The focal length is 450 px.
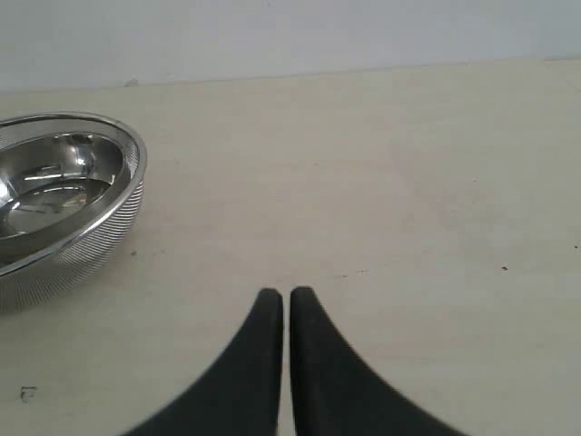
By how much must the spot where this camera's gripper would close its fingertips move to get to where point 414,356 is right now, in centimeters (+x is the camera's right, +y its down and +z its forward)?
(7.7, 6.4, 15.5)

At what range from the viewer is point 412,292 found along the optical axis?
0.32m

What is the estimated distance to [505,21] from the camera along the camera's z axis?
2.054 feet

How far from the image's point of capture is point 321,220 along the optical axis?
1.264ft

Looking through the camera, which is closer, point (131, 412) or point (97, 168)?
point (131, 412)

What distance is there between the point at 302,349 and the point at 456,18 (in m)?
0.64

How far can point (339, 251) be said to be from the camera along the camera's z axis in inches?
13.89

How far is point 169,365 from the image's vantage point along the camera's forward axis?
0.28 metres

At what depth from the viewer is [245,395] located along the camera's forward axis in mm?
72

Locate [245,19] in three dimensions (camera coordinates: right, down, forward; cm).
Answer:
(-6.0, -24.5, 61.6)

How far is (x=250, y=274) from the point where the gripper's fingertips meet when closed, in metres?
0.22

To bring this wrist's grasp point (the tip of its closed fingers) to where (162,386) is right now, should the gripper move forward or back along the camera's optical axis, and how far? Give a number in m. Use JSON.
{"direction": "forward", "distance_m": 0.148}

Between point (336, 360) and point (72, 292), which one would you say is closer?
point (336, 360)

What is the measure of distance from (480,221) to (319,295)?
15.8 centimetres

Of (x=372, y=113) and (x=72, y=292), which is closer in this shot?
(x=72, y=292)

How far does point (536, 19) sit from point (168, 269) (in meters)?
0.60

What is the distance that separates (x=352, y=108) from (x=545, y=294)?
326 mm

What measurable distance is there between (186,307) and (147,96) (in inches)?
15.95

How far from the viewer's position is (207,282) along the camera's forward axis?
33.4 centimetres

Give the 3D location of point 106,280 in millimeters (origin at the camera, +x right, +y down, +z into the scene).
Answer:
(-138, 62, 342)

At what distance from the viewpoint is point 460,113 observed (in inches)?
21.10

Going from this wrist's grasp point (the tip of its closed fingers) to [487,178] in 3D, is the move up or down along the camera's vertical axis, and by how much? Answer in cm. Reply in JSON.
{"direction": "up", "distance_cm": 5.1}

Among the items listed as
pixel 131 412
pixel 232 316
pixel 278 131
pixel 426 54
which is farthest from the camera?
pixel 426 54

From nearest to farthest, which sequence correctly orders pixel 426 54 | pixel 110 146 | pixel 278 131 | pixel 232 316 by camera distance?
pixel 232 316, pixel 110 146, pixel 278 131, pixel 426 54

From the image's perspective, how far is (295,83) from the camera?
0.64 metres

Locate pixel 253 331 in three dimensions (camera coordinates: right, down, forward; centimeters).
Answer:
(-0.8, 2.8, 9.5)

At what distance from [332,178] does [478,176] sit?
0.452 feet
